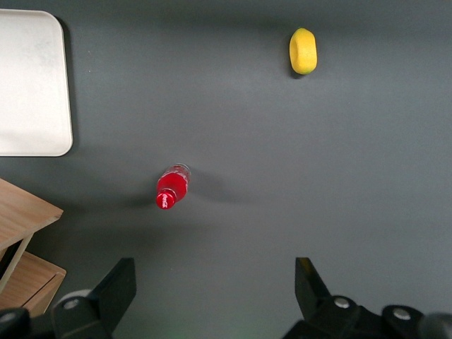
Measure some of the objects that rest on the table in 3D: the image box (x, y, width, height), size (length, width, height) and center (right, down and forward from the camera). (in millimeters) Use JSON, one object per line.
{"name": "red bottle", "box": [156, 164, 35, 45], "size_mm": [47, 39, 191], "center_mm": [-90, 19, 488]}
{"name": "yellow object", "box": [290, 28, 27, 47], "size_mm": [82, 45, 50], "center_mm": [147, -229, 530]}

